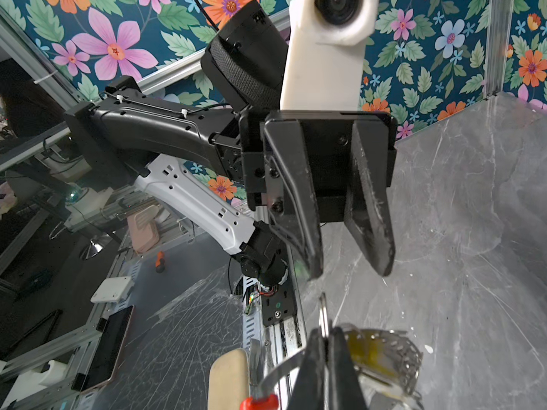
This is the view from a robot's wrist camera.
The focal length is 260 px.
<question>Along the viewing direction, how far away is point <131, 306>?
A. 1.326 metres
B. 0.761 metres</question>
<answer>B</answer>
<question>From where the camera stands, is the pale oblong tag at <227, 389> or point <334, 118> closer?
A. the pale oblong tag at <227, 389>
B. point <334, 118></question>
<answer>B</answer>
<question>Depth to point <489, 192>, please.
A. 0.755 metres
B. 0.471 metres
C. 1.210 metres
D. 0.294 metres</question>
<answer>B</answer>
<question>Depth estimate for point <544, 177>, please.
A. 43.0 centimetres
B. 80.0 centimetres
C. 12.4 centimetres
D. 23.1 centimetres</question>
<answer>A</answer>
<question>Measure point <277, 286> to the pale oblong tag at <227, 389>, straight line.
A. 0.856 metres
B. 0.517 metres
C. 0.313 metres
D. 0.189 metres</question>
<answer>D</answer>
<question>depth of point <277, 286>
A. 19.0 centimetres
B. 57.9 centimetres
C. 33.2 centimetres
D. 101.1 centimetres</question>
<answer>B</answer>
